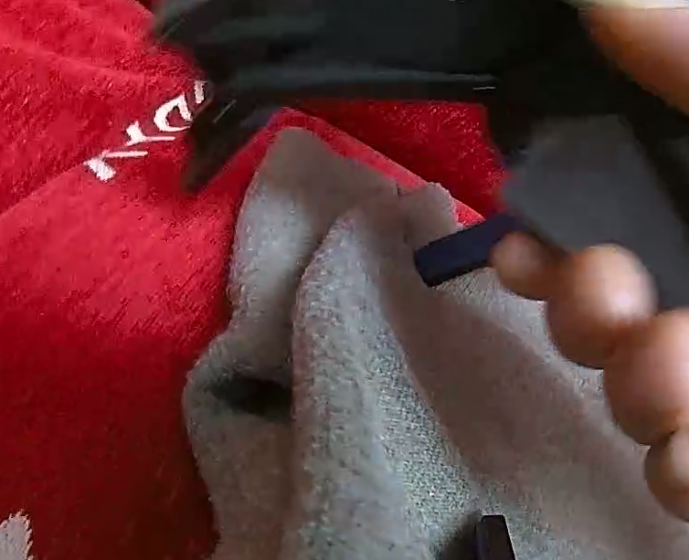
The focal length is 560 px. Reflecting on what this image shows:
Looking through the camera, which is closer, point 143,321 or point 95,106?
point 143,321

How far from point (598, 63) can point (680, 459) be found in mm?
68

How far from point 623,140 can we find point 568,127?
0.011m

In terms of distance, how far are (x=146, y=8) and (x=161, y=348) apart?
27.8 centimetres

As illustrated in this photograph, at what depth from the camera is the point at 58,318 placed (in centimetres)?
15.0

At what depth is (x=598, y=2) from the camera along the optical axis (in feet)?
0.243

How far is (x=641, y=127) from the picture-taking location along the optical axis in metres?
0.083

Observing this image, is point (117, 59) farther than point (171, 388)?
Yes

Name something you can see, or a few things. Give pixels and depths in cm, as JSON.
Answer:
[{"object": "small grey knitted garment", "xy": [335, 512], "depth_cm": 9.3}]

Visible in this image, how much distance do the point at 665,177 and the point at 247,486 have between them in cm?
10.0

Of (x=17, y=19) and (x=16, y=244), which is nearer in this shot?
(x=16, y=244)

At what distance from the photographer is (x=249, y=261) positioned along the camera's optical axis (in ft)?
0.569

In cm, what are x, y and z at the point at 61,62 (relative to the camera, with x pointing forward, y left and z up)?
(23.0, 13.6, 10.8)

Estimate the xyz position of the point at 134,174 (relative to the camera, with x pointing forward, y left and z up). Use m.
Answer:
(0.228, 0.090, 0.048)

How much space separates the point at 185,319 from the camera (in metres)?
0.171

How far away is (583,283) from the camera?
0.083 meters

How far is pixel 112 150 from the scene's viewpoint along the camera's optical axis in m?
0.239

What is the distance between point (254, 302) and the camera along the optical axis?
0.154 meters
